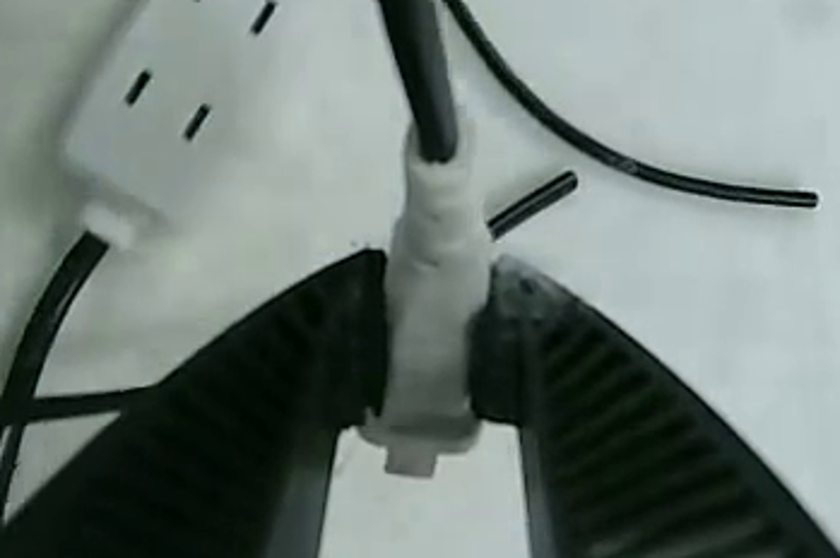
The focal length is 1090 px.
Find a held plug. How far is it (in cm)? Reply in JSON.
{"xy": [439, 224], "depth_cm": 11.9}
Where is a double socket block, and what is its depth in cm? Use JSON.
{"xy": [191, 85], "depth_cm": 19.8}
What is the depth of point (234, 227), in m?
0.211
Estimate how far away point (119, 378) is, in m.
0.205
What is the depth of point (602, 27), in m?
0.223
